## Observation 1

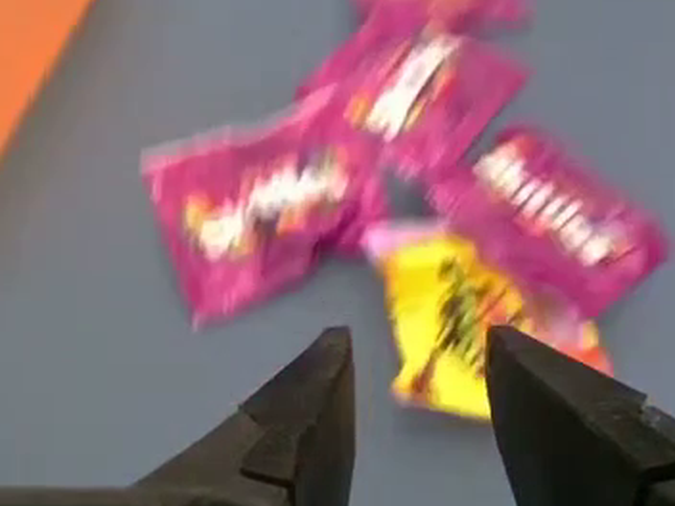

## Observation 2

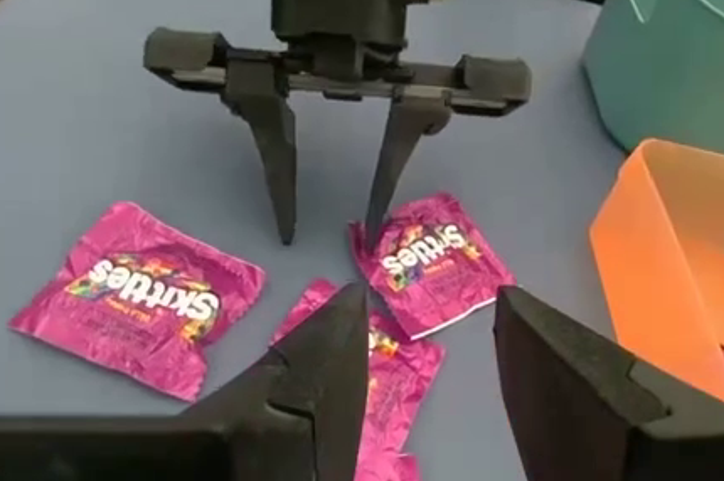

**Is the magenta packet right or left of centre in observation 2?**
Left

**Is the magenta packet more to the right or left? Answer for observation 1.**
Right

